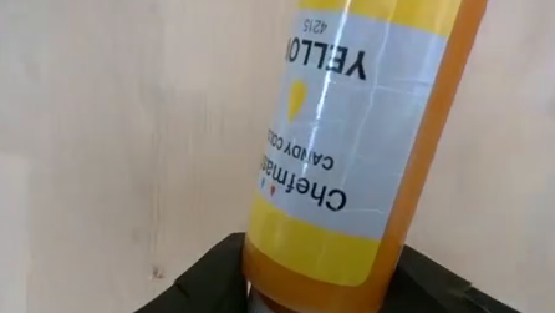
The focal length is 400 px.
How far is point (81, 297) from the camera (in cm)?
16.1
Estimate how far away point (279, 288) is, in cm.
7.8
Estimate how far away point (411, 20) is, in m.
0.064
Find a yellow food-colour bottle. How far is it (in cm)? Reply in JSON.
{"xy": [368, 116], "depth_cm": 6.7}
